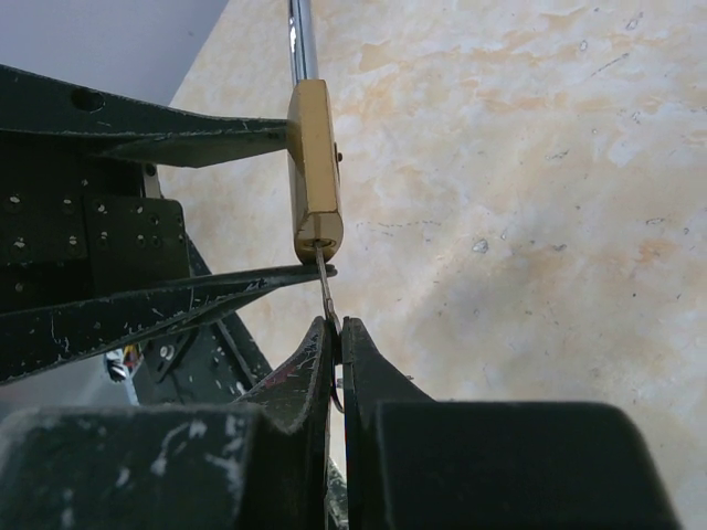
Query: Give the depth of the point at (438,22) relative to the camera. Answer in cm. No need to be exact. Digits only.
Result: 32
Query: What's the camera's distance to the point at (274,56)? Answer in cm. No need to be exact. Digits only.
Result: 45
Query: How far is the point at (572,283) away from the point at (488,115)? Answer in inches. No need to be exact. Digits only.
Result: 5
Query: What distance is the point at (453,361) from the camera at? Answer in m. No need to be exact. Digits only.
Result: 0.24
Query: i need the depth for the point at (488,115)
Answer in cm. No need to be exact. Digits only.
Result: 27
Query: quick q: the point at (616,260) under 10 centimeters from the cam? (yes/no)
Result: no
